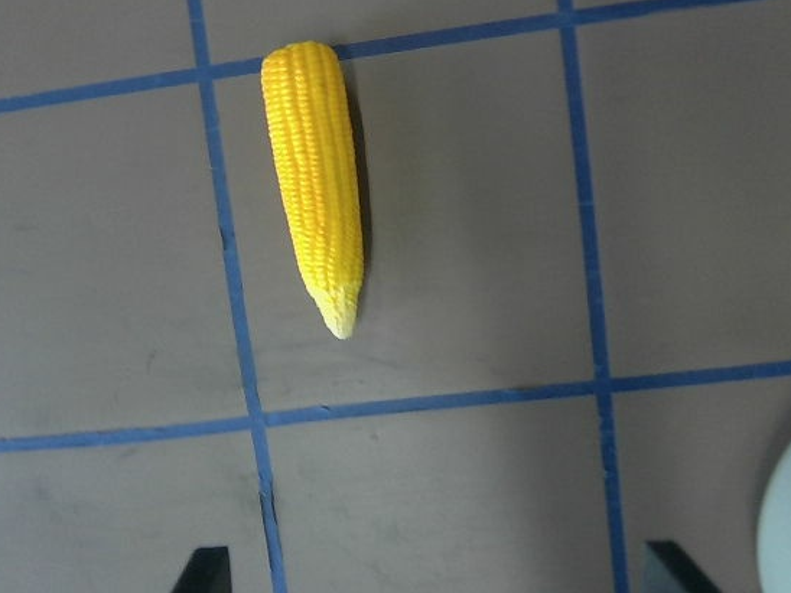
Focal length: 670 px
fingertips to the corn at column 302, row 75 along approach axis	25.8 cm.
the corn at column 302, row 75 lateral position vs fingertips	5.8 cm to the left.
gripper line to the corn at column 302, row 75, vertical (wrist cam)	17.7 cm up.
